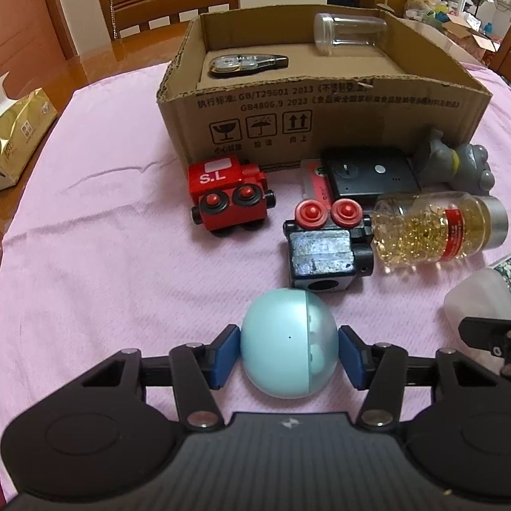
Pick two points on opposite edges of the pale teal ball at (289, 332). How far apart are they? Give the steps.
Physical size ≈ 5.6 cm
Opposite edges: (289, 288), (289, 399)
Apparent size = 399 - 288 = 111 px
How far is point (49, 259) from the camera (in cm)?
17.9
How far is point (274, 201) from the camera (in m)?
0.183
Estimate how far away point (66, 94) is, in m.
0.308
